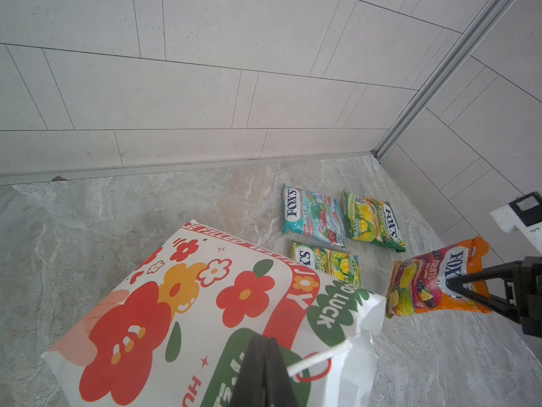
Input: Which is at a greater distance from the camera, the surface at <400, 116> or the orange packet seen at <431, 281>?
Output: surface at <400, 116>
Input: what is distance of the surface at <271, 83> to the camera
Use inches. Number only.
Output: 19.1
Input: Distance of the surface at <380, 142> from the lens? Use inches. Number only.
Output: 32.2
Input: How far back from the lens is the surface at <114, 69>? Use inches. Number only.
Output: 13.9
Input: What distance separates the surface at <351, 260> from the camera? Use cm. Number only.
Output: 49.7
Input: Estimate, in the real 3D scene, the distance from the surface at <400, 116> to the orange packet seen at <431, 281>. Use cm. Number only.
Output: 53.6
